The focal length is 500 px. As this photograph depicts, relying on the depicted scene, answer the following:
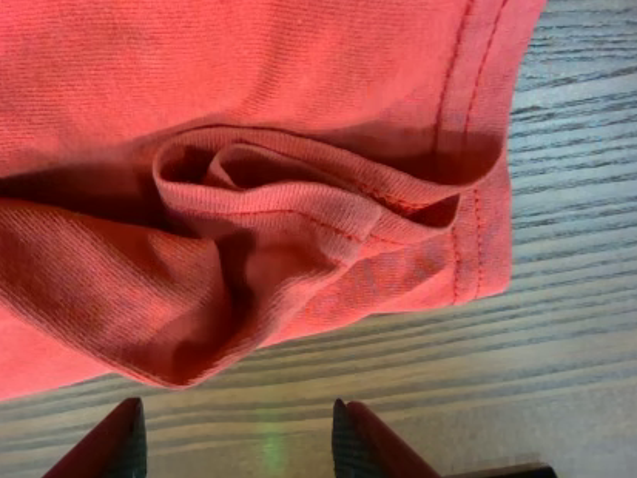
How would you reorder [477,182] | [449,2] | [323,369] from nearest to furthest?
[449,2]
[477,182]
[323,369]

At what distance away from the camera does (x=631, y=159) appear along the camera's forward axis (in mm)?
145

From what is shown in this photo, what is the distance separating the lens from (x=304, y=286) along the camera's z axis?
109 millimetres

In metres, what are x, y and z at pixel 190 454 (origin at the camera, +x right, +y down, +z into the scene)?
(-0.057, 0.095, 0.215)

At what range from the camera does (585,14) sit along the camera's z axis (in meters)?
0.114

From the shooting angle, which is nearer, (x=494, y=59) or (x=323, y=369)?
(x=494, y=59)

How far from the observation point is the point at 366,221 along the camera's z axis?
112 mm

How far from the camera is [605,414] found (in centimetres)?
24.7

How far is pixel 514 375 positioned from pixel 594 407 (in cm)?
5.9

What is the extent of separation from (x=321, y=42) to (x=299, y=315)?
0.260 feet

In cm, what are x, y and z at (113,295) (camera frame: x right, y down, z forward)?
(-4.4, 1.2, 10.3)

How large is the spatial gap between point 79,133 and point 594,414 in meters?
0.249

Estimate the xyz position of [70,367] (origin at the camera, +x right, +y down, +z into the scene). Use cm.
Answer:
(-7.9, 4.1, 15.0)

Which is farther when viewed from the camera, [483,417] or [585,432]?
[585,432]

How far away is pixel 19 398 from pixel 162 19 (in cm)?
15.1

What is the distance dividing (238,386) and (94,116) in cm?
12.1

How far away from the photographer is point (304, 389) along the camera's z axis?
194 mm

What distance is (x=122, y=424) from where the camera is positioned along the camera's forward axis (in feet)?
0.247

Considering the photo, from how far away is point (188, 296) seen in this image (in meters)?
0.109

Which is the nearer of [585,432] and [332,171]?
[332,171]

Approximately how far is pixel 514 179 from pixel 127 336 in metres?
0.107

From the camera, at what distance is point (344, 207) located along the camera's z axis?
0.110m

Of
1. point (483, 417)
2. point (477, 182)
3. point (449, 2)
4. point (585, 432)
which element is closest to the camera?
point (449, 2)
